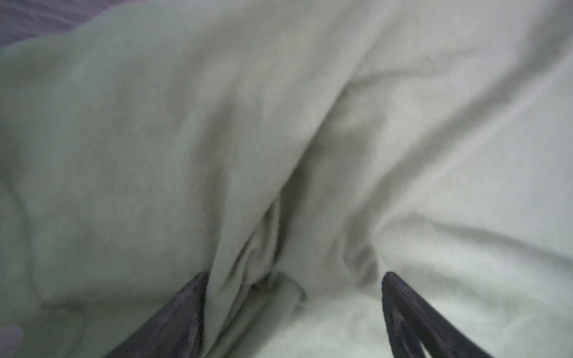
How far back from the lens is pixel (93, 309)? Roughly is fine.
3 in
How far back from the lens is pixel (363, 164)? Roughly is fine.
4 in
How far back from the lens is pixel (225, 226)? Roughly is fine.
4 in
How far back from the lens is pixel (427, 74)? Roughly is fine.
4 in
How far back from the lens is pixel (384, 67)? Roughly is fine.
4 in
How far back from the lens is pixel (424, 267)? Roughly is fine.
4 in
